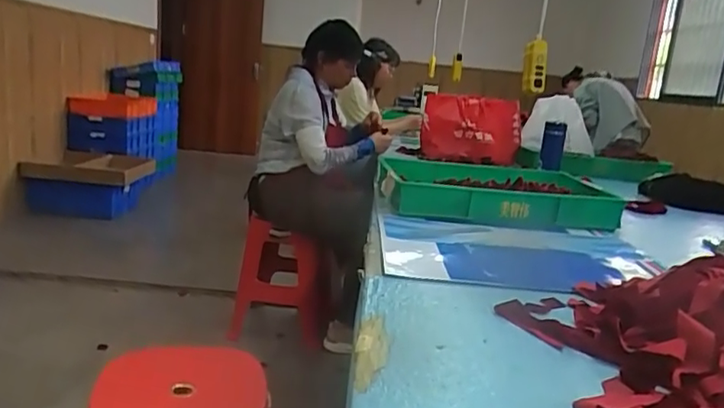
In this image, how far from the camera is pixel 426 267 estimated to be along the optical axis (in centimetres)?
98.8

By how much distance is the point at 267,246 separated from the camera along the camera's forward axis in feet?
7.180

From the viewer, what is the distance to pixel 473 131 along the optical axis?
2315 millimetres

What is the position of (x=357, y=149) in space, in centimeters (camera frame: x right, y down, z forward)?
(-1.8, -19.6, 207.5)

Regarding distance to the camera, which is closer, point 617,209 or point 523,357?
point 523,357

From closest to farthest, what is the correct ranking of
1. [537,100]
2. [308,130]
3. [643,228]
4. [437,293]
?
1. [437,293]
2. [643,228]
3. [308,130]
4. [537,100]

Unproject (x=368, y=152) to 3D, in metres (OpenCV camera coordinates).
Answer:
(0.024, -0.187, 2.095)

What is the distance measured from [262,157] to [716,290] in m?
1.785

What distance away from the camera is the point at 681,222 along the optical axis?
1.654 m

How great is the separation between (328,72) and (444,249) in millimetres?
1267

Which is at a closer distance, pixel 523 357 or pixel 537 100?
pixel 523 357

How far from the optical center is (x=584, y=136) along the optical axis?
2.278 m

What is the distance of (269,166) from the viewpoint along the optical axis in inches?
89.43

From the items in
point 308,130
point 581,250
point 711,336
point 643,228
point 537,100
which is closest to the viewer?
point 711,336

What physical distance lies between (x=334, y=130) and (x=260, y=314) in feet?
2.768

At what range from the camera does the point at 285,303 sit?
2344 mm

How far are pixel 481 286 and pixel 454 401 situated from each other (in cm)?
34.0

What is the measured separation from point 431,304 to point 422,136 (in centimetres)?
162.2

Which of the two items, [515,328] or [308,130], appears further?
[308,130]

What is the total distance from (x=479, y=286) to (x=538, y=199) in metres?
0.496

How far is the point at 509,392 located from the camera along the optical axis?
606 millimetres

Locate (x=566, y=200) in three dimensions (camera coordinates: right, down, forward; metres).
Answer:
(0.466, -0.008, 1.319)

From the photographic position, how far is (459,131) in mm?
2343
